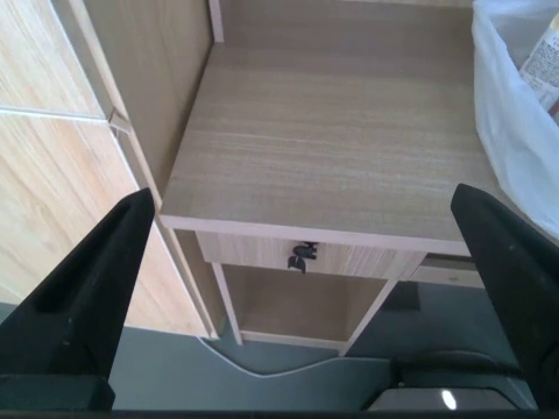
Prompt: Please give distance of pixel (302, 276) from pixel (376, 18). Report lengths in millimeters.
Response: 614 mm

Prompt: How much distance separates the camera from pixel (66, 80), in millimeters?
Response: 316 mm

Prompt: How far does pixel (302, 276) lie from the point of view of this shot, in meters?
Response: 1.003 m

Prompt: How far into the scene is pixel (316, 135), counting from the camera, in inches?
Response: 19.6 in

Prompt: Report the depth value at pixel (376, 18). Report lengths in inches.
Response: 25.9 in

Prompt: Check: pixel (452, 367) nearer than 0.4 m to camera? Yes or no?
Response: no

